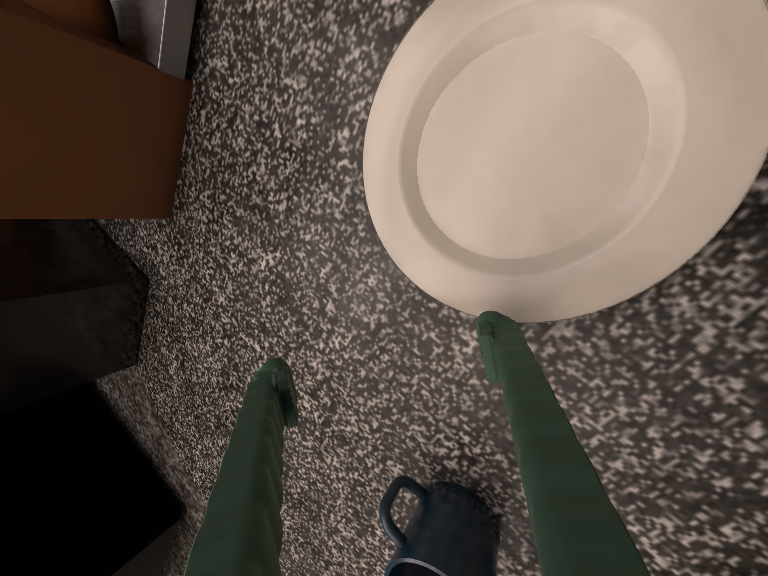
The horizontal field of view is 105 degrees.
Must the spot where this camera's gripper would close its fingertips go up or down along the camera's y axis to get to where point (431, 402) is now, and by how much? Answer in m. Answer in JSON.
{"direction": "down", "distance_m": 0.066}

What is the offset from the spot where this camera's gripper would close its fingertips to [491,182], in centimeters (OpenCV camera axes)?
(8.5, -13.9, 1.0)

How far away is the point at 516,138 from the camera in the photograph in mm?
223

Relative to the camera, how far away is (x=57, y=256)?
0.480 meters

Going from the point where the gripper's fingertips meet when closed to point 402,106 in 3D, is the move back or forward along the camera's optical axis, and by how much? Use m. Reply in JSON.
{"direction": "forward", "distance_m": 0.022}

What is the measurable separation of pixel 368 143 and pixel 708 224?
24.7cm

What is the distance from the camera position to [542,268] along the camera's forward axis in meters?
0.227

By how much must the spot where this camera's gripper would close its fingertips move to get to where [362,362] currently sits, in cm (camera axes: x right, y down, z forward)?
(-2.7, 3.2, 11.6)

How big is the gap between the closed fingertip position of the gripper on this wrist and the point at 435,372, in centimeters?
9.5

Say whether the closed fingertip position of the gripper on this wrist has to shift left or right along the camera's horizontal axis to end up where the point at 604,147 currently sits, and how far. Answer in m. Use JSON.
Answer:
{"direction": "right", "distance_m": 0.148}

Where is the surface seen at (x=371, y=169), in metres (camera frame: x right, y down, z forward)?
(-0.012, -0.109, 0.273)

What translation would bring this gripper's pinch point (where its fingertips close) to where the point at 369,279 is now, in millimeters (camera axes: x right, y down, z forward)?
(-17, -64, 88)

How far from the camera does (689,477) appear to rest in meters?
0.220

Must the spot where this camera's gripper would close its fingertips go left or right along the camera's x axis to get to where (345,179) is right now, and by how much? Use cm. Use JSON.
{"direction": "left", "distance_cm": 4.1}

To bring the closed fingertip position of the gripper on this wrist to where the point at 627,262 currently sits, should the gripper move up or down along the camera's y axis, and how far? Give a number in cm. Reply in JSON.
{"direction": "up", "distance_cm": 7.2}

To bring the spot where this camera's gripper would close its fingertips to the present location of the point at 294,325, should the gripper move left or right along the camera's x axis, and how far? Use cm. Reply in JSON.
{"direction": "left", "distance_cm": 11.8}

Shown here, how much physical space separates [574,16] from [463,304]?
0.208 meters

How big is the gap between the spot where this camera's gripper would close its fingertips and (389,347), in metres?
0.095

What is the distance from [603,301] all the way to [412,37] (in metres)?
0.248

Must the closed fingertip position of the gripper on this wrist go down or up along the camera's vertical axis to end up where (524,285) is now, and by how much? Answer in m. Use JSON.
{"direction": "up", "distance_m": 0.057}
